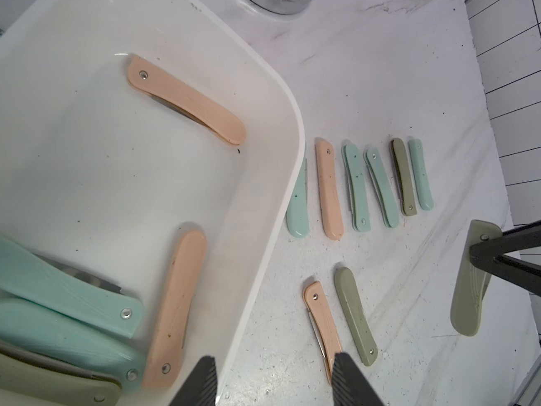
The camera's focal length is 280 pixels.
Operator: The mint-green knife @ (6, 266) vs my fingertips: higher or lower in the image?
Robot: Higher.
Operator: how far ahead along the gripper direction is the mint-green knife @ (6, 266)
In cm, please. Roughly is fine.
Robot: 6cm.
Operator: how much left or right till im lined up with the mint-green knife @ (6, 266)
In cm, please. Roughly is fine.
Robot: Left: 14cm.
